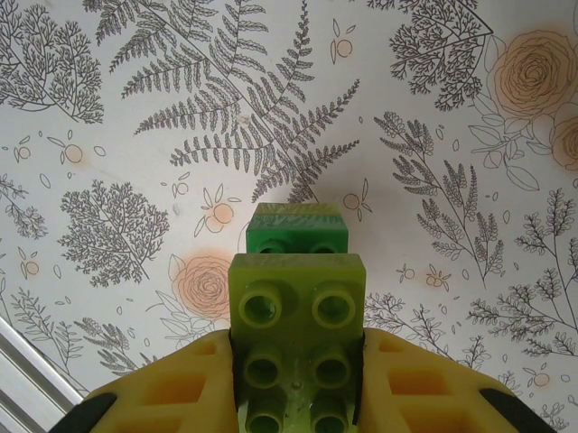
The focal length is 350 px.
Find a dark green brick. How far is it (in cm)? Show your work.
Pixel: (298, 232)
Opposite edges: (247, 233), (348, 233)
Apparent span = 348 − 247 = 101 px
True span ≈ 3.1 cm
Depth = focal length × true span / apparent span = 350 × 3.1 / 101 = 10.7 cm
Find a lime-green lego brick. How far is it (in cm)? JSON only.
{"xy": [296, 312], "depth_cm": 8.2}
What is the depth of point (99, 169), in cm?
18.0
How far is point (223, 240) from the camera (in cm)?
18.9
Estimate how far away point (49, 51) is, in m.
0.166
